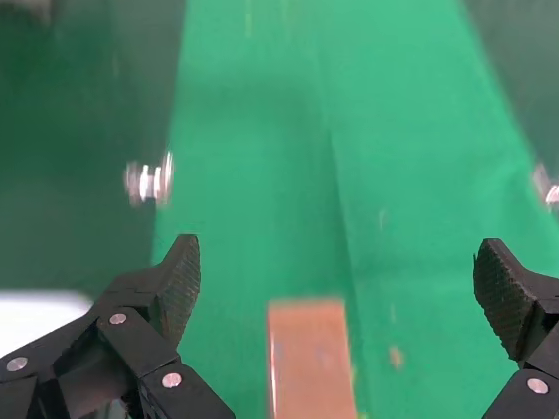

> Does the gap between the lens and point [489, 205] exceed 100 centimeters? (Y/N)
N
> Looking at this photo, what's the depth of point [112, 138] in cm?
72.4
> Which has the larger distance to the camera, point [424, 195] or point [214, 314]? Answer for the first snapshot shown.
point [424, 195]
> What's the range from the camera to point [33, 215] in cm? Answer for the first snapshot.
65.2
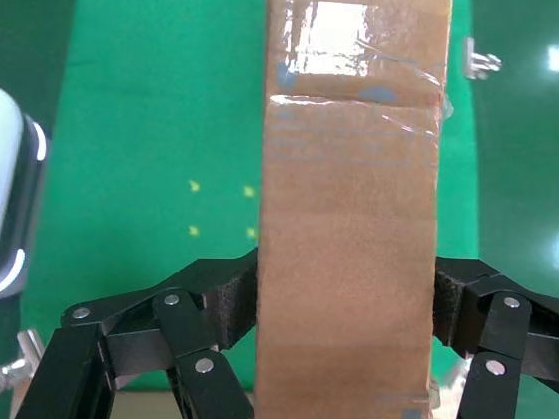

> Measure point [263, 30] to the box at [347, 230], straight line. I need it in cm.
57.3
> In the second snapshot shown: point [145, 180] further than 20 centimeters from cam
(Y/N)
Y
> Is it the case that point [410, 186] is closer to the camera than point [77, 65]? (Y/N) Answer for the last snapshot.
Y
